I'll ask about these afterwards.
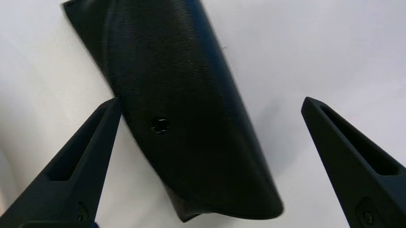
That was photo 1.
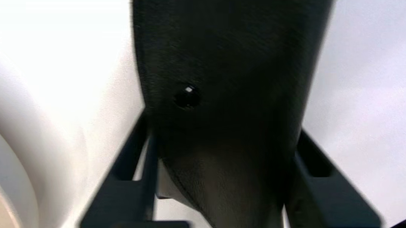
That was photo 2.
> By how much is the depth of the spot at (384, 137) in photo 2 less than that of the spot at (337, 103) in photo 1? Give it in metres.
0.044 metres
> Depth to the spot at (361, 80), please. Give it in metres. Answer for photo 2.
0.122 metres
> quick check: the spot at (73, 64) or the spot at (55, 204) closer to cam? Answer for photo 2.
the spot at (73, 64)
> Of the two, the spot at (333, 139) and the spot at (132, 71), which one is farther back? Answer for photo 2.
the spot at (333, 139)
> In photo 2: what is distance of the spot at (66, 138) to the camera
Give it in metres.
0.132 metres
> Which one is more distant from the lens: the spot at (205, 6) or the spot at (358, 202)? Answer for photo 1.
the spot at (205, 6)
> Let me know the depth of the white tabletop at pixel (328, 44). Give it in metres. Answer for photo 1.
0.173 metres
